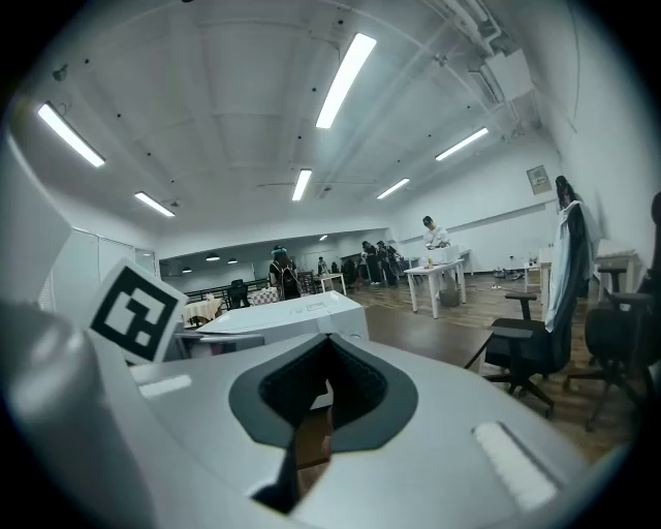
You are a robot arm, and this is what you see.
Prompt: How far into the scene is the spot at pixel (x=406, y=176), counting from the camera?
Response: about 4.12 metres

Prompt: For this image, determine the depth of the spot at pixel (x=306, y=216).
Response: about 4.84 metres

Prompt: With the spot at pixel (x=428, y=176) as zero, what's the depth of the spot at pixel (x=364, y=280)?
Response: about 1.53 metres

Prompt: How far is the spot at pixel (x=400, y=227) from me, looking through this camera?
Response: about 5.39 metres

